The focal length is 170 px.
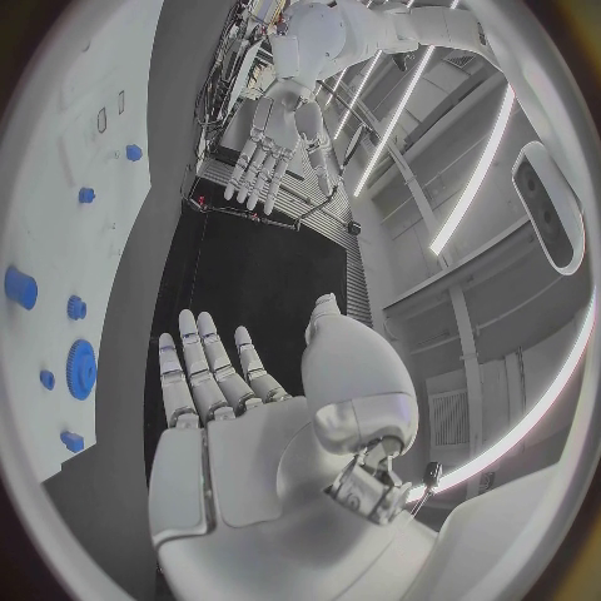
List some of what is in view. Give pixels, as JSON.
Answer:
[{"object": "blue disc", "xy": [82, 371]}]

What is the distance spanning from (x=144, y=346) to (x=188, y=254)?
21.63 inches

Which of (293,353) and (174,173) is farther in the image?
(293,353)

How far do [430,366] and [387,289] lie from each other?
44.75 inches

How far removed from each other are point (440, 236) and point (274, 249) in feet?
4.671

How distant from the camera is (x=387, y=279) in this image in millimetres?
2254

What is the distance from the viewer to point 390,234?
2750 mm

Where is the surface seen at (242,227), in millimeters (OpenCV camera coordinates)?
(-333, -373, 993)

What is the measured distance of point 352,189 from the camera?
2547mm

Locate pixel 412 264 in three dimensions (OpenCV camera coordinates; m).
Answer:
(1.918, -0.477, 2.343)

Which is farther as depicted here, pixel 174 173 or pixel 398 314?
pixel 398 314

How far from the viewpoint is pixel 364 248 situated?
214.7 centimetres

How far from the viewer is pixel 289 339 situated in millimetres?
1025

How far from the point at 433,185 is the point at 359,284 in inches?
89.97

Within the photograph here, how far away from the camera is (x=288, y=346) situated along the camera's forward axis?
1.010 metres

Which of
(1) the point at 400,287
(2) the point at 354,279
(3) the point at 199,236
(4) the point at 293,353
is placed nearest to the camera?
(3) the point at 199,236

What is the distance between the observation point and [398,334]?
1990 millimetres

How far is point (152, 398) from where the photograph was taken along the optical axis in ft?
1.840
